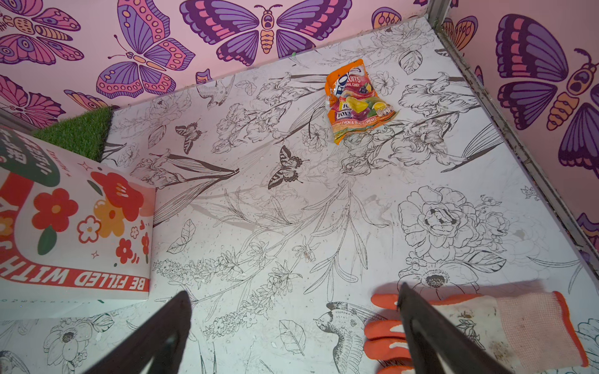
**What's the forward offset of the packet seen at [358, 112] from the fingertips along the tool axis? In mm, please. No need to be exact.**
330 mm

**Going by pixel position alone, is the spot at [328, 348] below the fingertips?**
yes

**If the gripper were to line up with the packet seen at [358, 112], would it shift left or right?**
right

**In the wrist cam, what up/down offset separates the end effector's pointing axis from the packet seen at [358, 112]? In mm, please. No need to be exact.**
26 mm up

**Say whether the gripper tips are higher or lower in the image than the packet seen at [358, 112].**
lower

